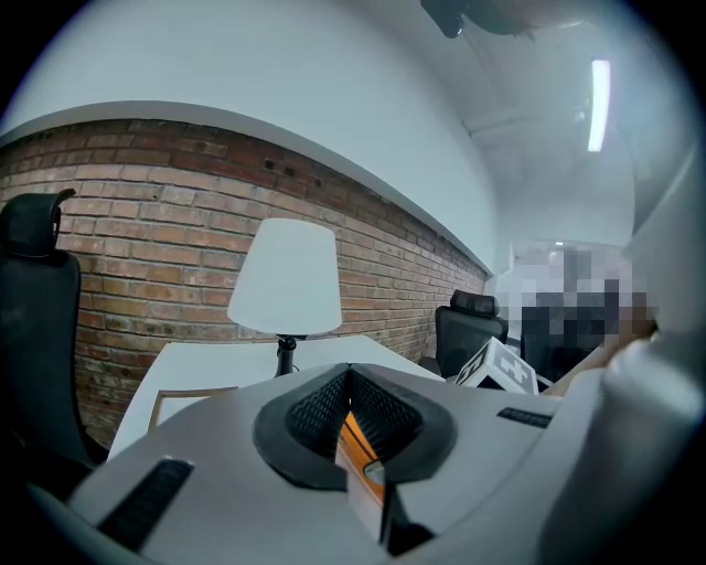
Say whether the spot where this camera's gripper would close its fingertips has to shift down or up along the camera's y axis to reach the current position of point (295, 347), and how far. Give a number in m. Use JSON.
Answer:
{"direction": "down", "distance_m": 0.081}

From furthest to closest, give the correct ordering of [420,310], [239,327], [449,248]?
[449,248] → [420,310] → [239,327]

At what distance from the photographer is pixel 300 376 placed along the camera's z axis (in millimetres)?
85

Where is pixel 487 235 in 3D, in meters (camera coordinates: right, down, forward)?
(1.680, -0.594, 1.662)

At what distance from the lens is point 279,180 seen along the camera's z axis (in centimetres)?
50.6

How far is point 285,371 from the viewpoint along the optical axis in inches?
12.61

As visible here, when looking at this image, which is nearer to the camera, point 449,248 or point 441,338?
point 441,338

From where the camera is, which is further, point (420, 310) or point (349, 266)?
point (420, 310)

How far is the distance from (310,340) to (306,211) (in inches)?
20.17

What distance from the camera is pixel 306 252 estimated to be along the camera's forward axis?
249mm

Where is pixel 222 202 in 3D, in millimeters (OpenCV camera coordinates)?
(-400, -256, 416)

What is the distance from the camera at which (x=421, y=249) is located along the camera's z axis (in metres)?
1.049

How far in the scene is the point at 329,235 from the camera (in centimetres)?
28.1

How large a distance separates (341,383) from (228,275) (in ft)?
1.770

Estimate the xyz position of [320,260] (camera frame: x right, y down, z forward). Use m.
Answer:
(-0.048, -0.037, 0.264)

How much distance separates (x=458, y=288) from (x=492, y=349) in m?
1.754

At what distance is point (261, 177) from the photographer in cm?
46.9

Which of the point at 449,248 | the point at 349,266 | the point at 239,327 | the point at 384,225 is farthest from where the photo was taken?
the point at 449,248

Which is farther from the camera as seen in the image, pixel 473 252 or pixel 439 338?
pixel 473 252

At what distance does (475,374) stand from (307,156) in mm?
698

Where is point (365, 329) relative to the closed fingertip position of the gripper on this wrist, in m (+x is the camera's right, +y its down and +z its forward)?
(0.073, 0.183, 0.732)

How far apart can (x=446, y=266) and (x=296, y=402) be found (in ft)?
5.000

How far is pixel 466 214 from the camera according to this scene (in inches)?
45.71

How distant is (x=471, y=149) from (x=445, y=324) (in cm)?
184.5

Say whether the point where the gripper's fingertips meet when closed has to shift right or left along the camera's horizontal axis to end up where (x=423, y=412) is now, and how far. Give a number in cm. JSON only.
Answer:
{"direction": "right", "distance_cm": 2.0}

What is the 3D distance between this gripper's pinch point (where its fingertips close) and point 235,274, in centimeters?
53.3

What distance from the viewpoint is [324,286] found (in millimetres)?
268
